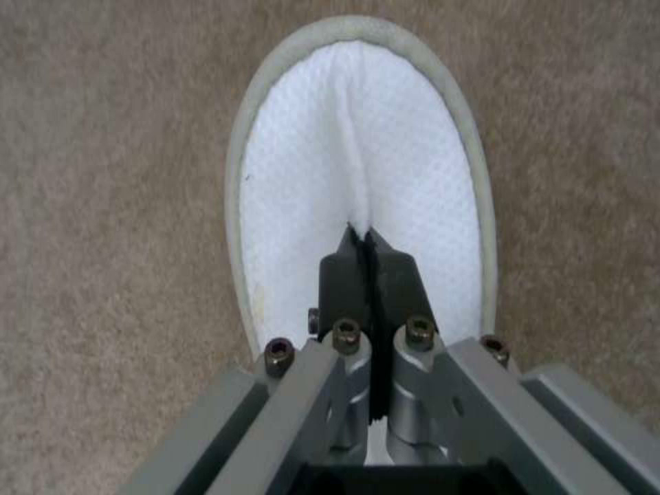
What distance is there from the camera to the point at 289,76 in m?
0.142

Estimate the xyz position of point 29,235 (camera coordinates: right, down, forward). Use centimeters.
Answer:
(-19.3, -0.6, 21.1)

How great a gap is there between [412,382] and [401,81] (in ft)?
0.312

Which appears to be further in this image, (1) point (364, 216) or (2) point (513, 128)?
(2) point (513, 128)

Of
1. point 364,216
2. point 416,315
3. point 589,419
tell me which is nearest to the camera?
point 589,419

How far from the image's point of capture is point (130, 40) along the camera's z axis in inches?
8.07

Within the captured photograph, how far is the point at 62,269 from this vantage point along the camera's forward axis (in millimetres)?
213

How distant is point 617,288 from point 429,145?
0.569 feet

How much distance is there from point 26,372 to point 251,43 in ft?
0.710

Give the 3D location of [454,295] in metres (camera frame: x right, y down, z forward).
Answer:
(0.057, 0.016, 0.155)

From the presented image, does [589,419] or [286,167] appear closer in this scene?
[589,419]

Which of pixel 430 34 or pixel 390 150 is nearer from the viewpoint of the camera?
pixel 390 150

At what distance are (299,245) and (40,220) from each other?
181mm

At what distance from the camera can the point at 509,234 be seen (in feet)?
0.713

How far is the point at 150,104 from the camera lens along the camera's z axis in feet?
0.682

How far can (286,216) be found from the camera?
0.153 meters

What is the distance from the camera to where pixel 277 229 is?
0.506ft

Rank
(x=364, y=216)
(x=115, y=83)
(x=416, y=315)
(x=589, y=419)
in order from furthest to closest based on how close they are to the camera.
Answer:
(x=115, y=83)
(x=364, y=216)
(x=416, y=315)
(x=589, y=419)

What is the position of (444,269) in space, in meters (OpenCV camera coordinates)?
(0.052, 0.007, 0.154)

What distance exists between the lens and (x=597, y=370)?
226mm

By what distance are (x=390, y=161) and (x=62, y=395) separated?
0.782ft

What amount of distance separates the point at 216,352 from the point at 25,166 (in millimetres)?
147

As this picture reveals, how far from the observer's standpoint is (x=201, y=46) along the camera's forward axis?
0.206 meters
